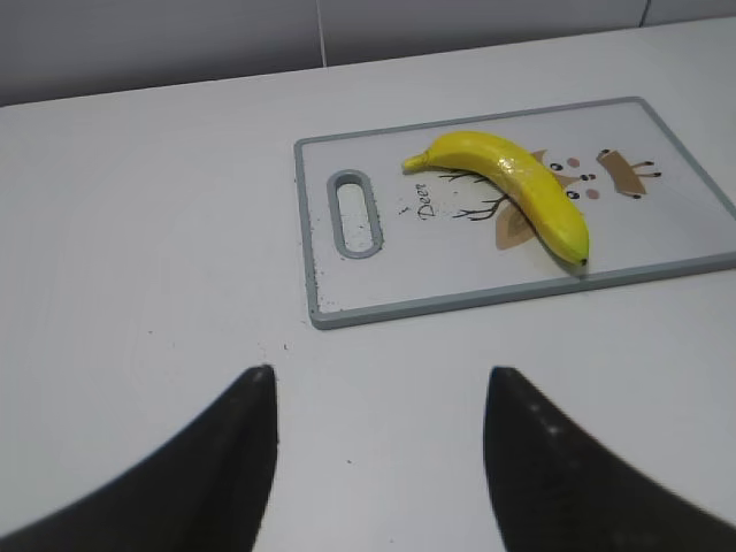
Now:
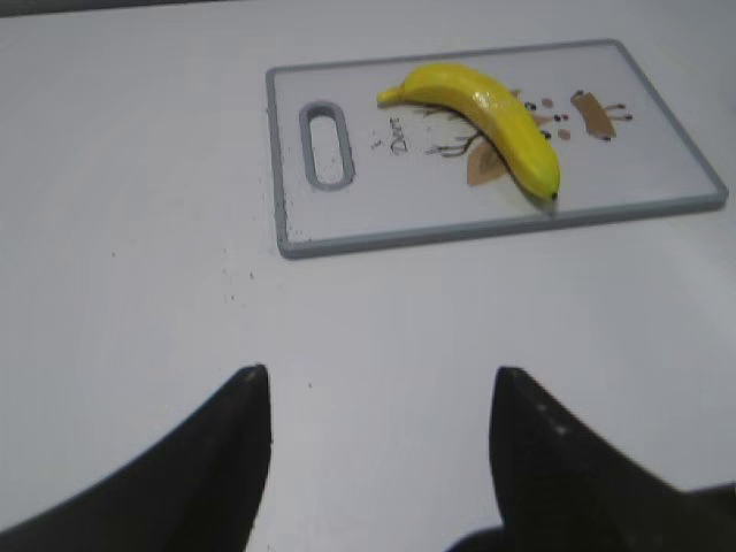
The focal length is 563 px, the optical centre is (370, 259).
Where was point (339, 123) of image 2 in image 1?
[367, 191]
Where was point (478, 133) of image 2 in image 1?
[505, 197]
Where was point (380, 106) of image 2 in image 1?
[405, 173]
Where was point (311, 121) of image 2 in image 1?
[338, 189]
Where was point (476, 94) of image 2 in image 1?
[500, 160]
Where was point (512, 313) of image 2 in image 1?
[549, 382]
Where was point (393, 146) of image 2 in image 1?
[421, 212]
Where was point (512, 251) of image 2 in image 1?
[545, 316]
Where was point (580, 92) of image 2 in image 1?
[606, 151]
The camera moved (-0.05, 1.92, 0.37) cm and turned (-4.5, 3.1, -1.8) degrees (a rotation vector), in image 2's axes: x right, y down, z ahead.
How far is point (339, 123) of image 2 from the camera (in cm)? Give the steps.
Match in image 1: (367, 191)
Lens distortion: small
Without the rotation = (367, 191) rotated by (4.5, -3.1, 1.8) degrees = (339, 145)
Shift in y = 145 − 123 = 22 px
Pixels from centre = 145 − 259 = -114 px
Depth = (focal length × move down − pixels from centre × move ahead) ÷ shift = (563 × 1.92 − (-114) × 0.37) ÷ 22 = (1080.96 − (-42.18)) ÷ 22 = 1123.14 ÷ 22 = 51.1 cm
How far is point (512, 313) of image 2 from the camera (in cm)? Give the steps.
Match in image 1: (549, 382)
Lens distortion: small
Without the rotation = (549, 382) rotated by (4.5, -3.1, 1.8) degrees = (511, 340)
Shift in y = 340 − 313 = 27 px
Pixels from centre = 340 − 259 = 81 px
Depth = (focal length × move down − pixels from centre × move ahead) ÷ shift = (563 × 1.92 − 81 × 0.37) ÷ 27 = (1080.96 − 29.97) ÷ 27 = 1050.99 ÷ 27 = 38.9 cm
